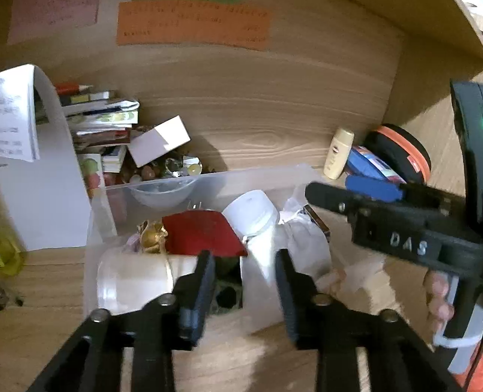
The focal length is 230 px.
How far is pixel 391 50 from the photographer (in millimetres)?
331

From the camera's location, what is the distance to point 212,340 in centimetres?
16.6

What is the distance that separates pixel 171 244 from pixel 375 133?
433 millimetres

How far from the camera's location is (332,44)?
0.999 ft

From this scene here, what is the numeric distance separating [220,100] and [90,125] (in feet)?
0.637

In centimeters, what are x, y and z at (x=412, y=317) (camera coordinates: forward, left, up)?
(19.8, -21.2, -15.1)

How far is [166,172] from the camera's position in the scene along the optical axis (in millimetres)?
267

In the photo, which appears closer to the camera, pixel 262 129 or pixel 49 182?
pixel 49 182

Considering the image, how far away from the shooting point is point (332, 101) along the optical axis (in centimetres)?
37.8

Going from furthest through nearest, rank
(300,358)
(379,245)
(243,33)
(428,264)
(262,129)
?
(262,129) > (243,33) > (300,358) > (379,245) > (428,264)

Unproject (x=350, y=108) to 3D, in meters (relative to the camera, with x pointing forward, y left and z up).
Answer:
(0.400, -0.218, 0.175)

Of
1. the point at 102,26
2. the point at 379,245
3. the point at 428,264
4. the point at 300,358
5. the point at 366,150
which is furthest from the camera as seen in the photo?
the point at 366,150

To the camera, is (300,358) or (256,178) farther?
(256,178)

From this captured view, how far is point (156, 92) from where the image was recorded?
27.8 centimetres

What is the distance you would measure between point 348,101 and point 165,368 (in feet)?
1.541

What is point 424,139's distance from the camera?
34.3 cm

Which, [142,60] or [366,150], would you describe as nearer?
[142,60]

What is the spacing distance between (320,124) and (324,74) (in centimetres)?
9.9

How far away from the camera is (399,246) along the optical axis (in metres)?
0.094

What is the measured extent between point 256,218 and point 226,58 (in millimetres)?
224

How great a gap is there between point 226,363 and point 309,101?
39.5 cm

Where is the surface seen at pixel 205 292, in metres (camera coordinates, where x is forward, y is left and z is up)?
(0.092, 0.016, -0.041)

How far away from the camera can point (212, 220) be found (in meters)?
0.213
